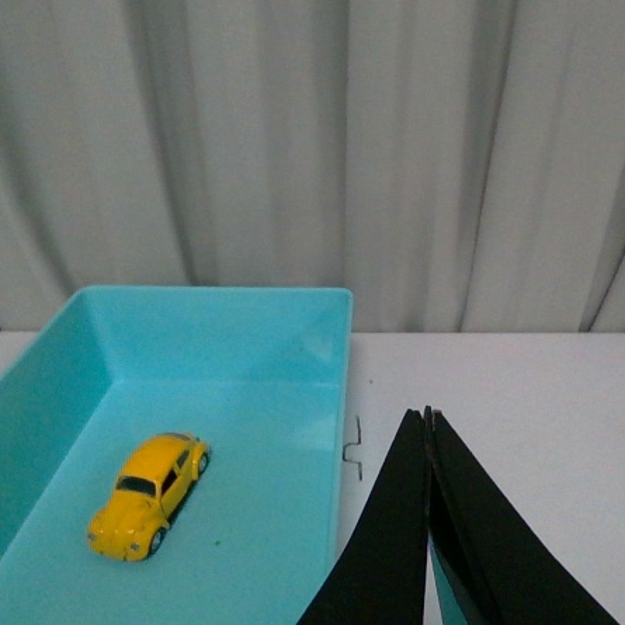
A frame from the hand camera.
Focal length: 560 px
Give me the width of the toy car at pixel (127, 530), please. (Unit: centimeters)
Approx. 4.7 centimeters
